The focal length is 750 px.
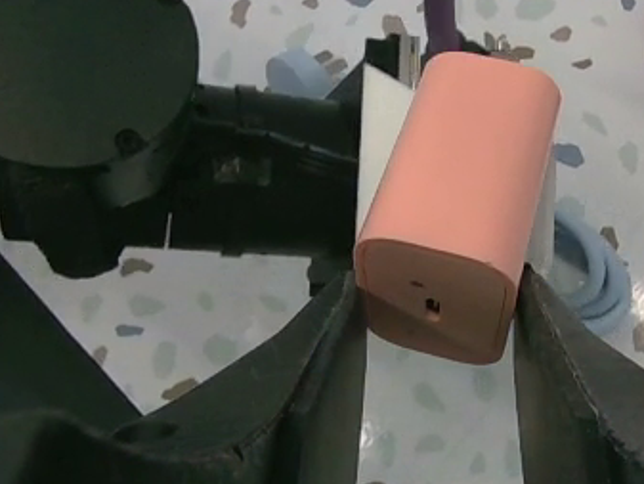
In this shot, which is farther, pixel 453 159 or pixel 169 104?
pixel 169 104

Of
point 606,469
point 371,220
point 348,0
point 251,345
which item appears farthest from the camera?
point 348,0

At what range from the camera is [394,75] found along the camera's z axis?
0.231 meters

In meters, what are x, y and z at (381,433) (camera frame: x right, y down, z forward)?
(0.028, 0.088, 0.353)

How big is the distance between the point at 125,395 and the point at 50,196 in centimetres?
23.6

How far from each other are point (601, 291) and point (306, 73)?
0.603 feet

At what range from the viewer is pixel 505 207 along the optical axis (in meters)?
0.117

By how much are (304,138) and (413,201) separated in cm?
13.1

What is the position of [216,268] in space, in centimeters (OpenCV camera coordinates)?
(-5.3, 1.3, 40.5)

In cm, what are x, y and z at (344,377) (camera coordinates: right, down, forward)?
(0.4, 2.0, 11.4)

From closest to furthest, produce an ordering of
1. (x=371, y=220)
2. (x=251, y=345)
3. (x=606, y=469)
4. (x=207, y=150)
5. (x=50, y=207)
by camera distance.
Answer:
(x=606, y=469) → (x=371, y=220) → (x=50, y=207) → (x=207, y=150) → (x=251, y=345)

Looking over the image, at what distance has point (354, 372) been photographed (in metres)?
0.127

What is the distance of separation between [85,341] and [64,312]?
2.2 centimetres

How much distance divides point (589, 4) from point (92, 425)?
1.086ft

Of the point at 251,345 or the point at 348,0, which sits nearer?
the point at 251,345

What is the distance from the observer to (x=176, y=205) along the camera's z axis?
24.2cm

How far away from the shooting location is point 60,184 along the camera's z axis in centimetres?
18.0

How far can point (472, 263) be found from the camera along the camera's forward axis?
114 mm

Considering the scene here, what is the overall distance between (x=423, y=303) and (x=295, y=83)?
27.7 centimetres

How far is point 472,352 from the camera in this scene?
138mm

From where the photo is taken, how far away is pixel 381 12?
409mm

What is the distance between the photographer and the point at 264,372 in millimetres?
98

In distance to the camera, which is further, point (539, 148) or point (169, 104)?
point (169, 104)
